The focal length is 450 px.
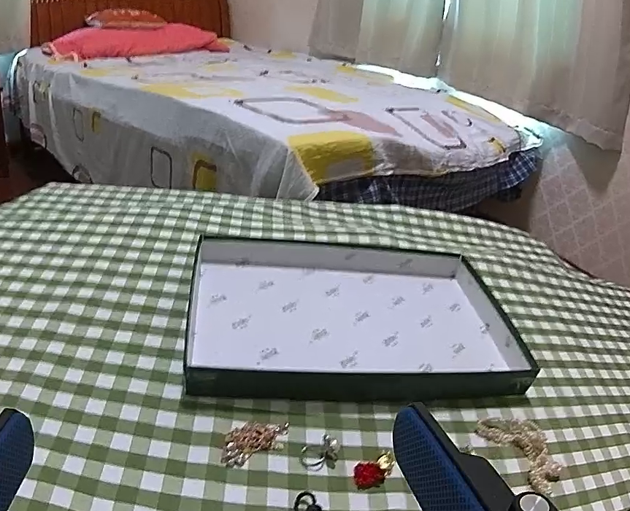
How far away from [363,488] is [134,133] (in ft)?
3.418

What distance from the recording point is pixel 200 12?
8.551ft

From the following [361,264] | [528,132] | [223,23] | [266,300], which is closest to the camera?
[266,300]

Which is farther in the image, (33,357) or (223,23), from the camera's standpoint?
(223,23)

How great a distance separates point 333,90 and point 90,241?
108.0cm

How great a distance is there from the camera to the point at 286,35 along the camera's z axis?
98.69 inches

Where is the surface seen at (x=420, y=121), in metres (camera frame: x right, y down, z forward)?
(0.327, -0.396, 1.274)

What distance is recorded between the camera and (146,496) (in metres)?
0.247

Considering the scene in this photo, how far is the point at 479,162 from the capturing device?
1.340 metres

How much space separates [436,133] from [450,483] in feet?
4.233

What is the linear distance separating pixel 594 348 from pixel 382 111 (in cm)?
91.2

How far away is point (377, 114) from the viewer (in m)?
1.163

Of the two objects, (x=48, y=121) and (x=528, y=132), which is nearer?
(x=48, y=121)

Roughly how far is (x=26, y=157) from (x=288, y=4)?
5.841 ft

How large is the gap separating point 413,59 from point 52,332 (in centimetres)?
198.5

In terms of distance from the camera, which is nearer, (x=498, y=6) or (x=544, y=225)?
(x=498, y=6)

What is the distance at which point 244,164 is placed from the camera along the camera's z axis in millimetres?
826

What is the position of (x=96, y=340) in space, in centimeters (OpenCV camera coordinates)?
(-19.4, 7.6, 36.2)

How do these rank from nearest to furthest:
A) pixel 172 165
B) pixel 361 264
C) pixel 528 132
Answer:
pixel 361 264 → pixel 172 165 → pixel 528 132

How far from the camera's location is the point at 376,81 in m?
1.814

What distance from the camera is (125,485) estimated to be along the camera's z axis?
0.821ft

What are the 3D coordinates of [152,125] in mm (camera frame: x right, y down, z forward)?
(-381, -322, 1004)

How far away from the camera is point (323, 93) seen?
1.284 metres
